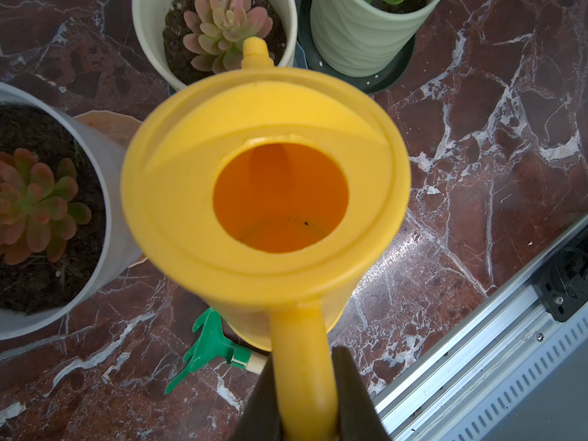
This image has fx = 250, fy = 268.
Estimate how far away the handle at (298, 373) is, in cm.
5.5
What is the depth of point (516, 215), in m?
0.315
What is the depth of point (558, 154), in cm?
32.0
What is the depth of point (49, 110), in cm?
12.8
